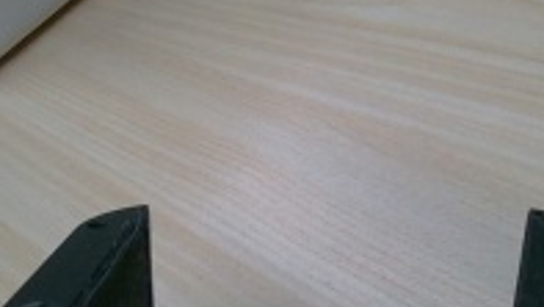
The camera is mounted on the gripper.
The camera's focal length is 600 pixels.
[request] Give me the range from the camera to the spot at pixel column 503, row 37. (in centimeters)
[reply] 17.6 cm
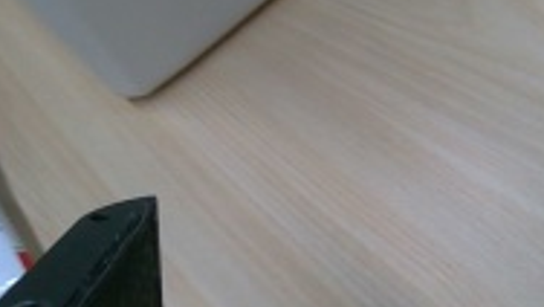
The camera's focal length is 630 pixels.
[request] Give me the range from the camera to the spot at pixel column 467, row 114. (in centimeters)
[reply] 19.4 cm
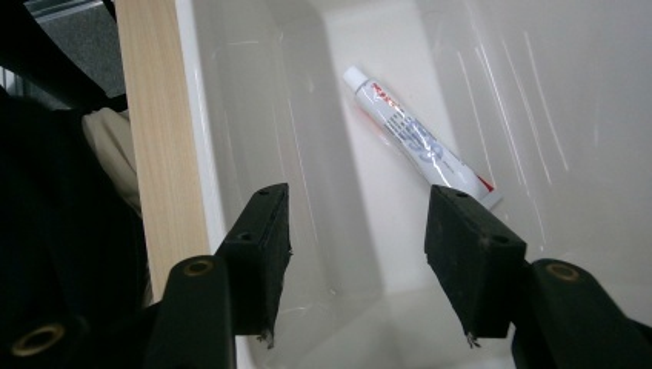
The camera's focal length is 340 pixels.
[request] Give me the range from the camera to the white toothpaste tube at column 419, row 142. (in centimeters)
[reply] 22.8 cm
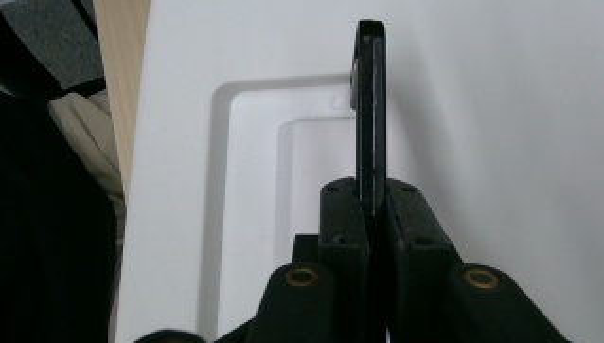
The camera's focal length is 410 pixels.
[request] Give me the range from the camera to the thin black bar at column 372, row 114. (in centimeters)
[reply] 8.9 cm
